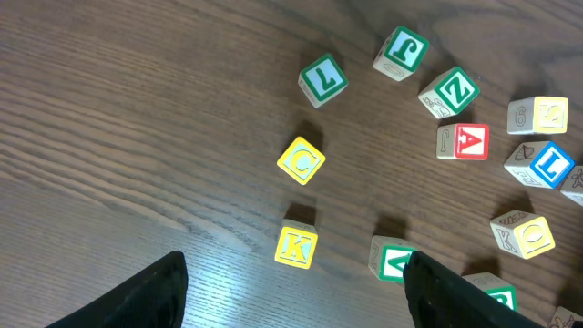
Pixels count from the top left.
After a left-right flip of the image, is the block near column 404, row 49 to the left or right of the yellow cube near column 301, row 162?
left
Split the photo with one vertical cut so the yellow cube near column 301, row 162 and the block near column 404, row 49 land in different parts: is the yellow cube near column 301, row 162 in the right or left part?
left
